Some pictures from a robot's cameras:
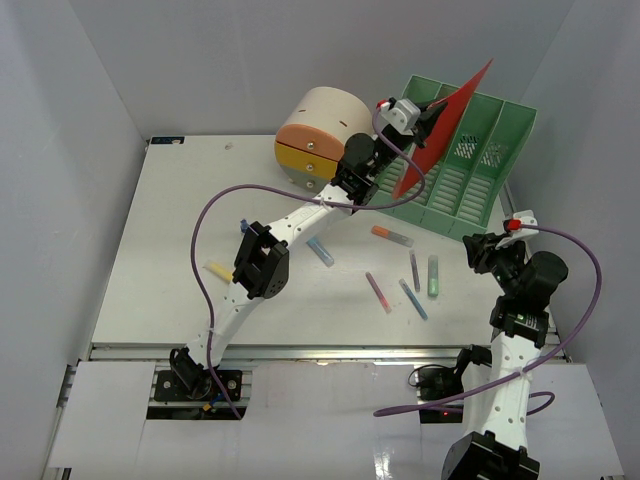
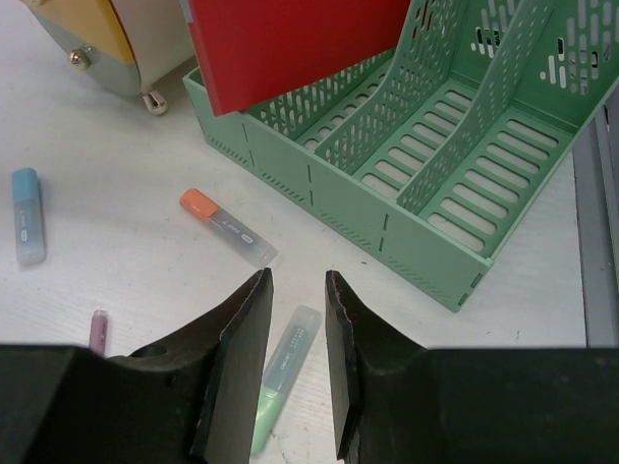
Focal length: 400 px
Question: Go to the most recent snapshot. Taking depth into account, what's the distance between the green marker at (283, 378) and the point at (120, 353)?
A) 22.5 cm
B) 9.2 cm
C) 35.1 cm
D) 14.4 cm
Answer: D)

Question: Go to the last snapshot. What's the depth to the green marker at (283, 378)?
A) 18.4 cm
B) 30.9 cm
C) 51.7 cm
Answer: B)

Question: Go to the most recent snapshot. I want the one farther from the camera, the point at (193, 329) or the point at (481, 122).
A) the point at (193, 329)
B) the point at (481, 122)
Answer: B)

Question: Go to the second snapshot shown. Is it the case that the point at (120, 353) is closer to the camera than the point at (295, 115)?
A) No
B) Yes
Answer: B)

